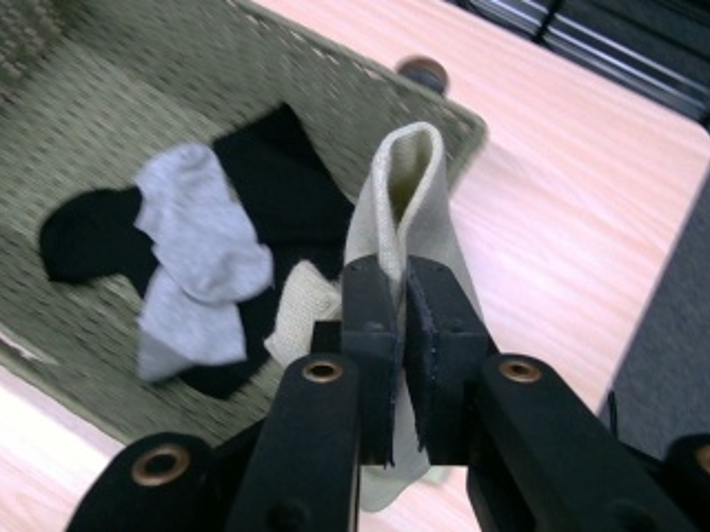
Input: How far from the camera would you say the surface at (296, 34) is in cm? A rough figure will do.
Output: 30 centimeters
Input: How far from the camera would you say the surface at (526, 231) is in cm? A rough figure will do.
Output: 39 centimeters
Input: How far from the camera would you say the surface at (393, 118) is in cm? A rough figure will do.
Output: 32 centimeters
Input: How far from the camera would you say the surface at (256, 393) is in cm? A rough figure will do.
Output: 35 centimeters
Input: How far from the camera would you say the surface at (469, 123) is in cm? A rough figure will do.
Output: 29 centimeters
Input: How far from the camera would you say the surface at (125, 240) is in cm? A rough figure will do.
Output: 37 centimeters
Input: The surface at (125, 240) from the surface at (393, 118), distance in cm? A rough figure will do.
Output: 22 centimeters
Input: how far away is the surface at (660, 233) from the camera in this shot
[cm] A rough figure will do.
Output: 39 centimeters
